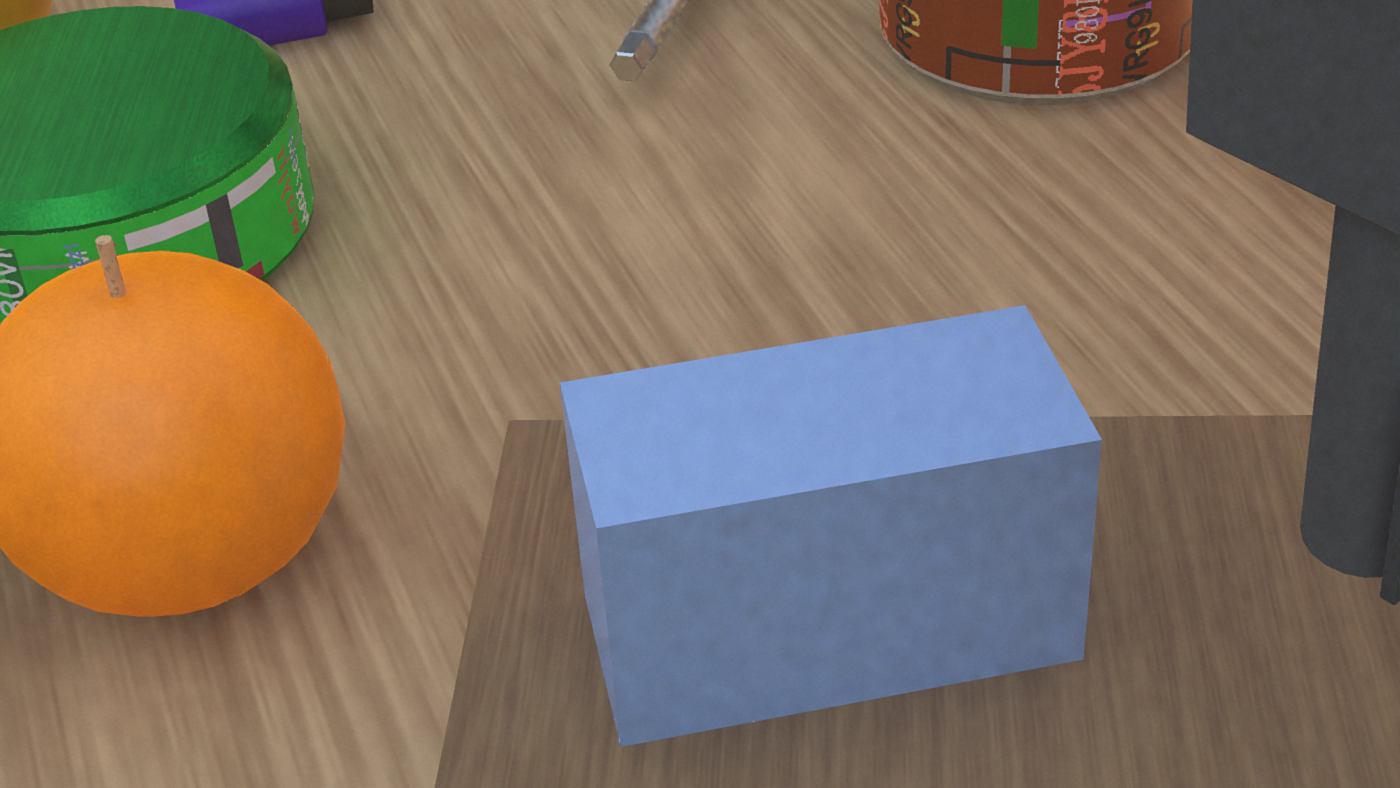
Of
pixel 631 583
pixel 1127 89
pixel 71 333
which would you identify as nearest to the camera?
pixel 631 583

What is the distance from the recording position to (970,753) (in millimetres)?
318

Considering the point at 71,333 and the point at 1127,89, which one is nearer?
the point at 71,333

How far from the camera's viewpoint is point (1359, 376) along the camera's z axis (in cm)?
17.9

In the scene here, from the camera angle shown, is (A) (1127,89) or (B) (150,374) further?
(A) (1127,89)

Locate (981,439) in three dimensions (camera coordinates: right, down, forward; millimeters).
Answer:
(41, 7, 306)

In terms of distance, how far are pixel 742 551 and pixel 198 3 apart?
0.26 metres

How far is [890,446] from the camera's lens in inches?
12.05

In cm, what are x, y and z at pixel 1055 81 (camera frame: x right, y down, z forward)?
(7.8, -6.8, 46.0)

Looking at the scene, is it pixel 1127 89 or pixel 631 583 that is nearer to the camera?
pixel 631 583

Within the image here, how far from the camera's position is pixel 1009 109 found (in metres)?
0.47

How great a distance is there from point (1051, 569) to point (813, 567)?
1.50 inches

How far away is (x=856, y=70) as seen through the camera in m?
0.48

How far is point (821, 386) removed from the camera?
318 millimetres

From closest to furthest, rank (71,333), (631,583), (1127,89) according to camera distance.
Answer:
(631,583) → (71,333) → (1127,89)

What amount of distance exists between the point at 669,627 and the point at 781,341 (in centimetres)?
10.6

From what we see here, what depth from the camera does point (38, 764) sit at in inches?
12.90

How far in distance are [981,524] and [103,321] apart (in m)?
0.14

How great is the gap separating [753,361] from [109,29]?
194 millimetres

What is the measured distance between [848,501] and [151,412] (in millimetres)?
106

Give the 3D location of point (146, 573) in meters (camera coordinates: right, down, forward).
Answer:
(-0.085, 0.028, 0.325)

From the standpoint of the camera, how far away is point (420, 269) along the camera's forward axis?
1.411 ft

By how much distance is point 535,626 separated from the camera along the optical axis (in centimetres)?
34.5
